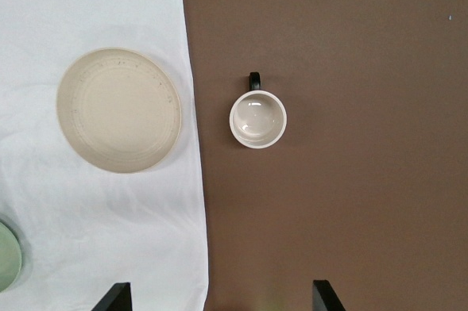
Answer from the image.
To back the gripper away from the handle along the image's horizontal axis, should it move left or right? Answer: Left
If the camera-carrying gripper advances 700 mm, do the fingertips stop short of the point even with the handle? True or false? Answer: False
Could the fingertips reach the mug only by traveling more than 200 mm in a straight line? True or false? Answer: True
To decrease the distance from the handle, which vertical direction in the image should the gripper take? Answer: Up
